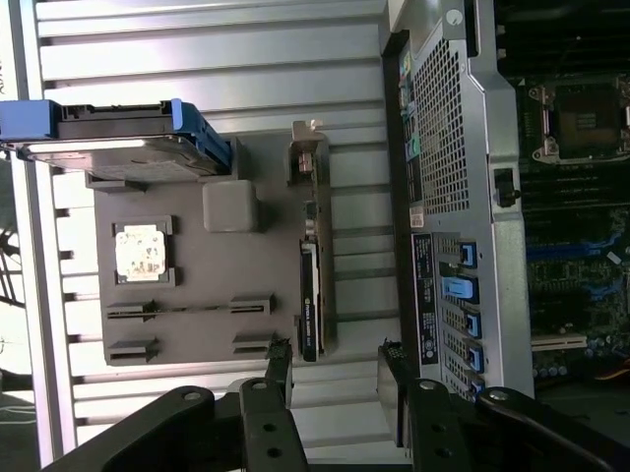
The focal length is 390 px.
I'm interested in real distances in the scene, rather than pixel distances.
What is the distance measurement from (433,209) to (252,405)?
0.228 m

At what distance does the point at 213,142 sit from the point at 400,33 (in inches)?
6.90

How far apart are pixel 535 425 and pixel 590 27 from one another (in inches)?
15.55

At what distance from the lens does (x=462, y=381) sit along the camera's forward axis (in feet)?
1.008

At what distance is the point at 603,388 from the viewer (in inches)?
12.95

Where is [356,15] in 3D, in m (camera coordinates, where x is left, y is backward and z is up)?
(-0.040, -0.359, 0.211)

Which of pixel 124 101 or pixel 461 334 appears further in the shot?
pixel 124 101

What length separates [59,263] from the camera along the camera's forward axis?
364 mm

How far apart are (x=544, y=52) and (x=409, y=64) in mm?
131

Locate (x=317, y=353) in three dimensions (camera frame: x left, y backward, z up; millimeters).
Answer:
(-3, -293, -85)

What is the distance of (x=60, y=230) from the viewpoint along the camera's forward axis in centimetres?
36.3

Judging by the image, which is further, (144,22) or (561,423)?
(144,22)

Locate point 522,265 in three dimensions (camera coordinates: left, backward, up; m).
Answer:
(-0.107, -0.198, -0.013)

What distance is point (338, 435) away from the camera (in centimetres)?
37.1

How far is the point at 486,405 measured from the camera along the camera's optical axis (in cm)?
9.7

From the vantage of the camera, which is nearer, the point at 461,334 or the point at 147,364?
the point at 461,334

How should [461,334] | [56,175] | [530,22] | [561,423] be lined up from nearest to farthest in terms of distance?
1. [561,423]
2. [461,334]
3. [530,22]
4. [56,175]

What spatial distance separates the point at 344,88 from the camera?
14.26 inches

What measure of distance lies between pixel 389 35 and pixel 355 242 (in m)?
0.179

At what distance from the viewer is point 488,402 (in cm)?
9.7

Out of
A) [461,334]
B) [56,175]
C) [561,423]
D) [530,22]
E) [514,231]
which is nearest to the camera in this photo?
[561,423]

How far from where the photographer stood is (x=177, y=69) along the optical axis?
1.185 ft

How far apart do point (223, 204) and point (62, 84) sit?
268 mm
